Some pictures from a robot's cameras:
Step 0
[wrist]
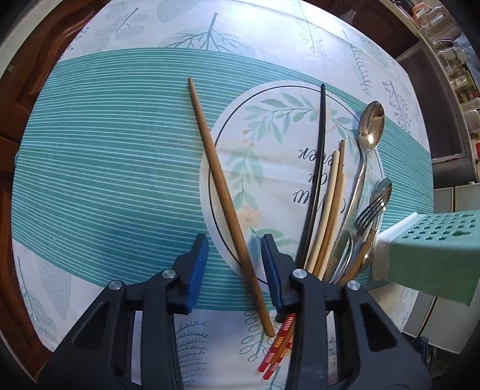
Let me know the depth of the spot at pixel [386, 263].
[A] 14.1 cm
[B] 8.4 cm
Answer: [A] 14.1 cm
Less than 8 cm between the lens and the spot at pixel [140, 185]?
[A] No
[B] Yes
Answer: [A] No
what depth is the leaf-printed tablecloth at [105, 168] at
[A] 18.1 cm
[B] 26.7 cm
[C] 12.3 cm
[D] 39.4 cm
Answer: [C] 12.3 cm
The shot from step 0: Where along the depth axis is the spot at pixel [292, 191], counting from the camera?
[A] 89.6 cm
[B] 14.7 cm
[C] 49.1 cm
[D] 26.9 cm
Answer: [B] 14.7 cm
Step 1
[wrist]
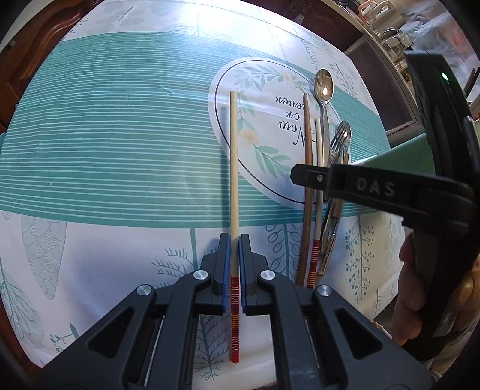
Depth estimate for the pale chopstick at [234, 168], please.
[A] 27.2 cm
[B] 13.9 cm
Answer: [B] 13.9 cm
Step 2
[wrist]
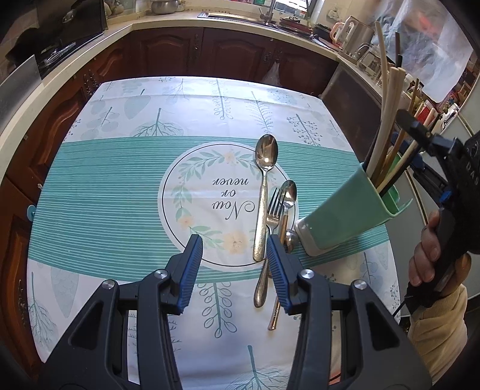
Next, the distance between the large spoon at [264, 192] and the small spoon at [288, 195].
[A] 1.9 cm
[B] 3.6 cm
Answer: [B] 3.6 cm
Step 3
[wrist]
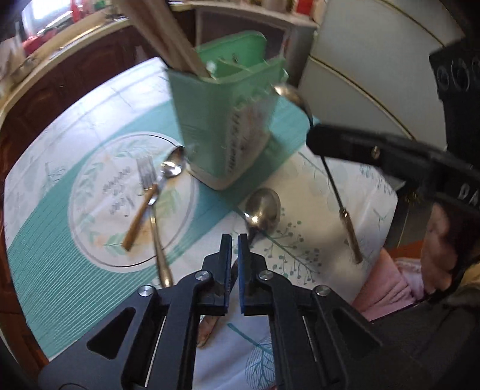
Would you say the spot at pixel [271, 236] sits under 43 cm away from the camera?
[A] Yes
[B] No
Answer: [A] Yes
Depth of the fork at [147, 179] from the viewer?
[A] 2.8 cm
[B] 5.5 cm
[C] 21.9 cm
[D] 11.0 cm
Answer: [C] 21.9 cm
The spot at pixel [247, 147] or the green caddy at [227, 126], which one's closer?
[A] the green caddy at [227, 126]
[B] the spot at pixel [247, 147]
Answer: [A] the green caddy at [227, 126]
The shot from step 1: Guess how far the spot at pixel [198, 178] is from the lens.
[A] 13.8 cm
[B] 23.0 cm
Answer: [A] 13.8 cm
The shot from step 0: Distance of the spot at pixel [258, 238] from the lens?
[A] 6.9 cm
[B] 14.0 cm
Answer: [B] 14.0 cm
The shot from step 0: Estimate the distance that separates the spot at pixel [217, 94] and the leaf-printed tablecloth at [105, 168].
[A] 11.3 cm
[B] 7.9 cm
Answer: [A] 11.3 cm
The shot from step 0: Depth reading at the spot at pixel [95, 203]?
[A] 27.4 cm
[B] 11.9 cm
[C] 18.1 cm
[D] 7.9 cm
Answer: [B] 11.9 cm
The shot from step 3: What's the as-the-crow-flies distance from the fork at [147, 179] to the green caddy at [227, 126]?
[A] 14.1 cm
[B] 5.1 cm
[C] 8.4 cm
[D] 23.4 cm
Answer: [A] 14.1 cm
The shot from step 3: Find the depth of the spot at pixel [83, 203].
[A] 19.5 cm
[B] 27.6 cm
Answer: [A] 19.5 cm
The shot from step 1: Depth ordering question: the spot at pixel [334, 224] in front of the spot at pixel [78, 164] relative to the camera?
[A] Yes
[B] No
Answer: [B] No
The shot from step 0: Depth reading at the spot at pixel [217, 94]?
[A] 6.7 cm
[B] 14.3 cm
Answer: [B] 14.3 cm
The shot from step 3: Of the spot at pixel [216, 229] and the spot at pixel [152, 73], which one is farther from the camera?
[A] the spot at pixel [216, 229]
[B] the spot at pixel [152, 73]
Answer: [B] the spot at pixel [152, 73]
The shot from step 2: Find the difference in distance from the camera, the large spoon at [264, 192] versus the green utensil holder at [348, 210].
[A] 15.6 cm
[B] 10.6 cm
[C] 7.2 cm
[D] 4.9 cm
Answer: [B] 10.6 cm
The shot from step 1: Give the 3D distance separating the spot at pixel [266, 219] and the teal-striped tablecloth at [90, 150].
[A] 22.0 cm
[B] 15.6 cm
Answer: [B] 15.6 cm
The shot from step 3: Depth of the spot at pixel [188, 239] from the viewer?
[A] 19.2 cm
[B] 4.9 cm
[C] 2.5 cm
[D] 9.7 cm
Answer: [A] 19.2 cm
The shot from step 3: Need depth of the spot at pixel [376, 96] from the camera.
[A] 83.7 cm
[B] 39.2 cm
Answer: [B] 39.2 cm
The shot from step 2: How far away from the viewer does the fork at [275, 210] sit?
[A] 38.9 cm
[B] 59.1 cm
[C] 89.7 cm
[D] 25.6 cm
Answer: [D] 25.6 cm
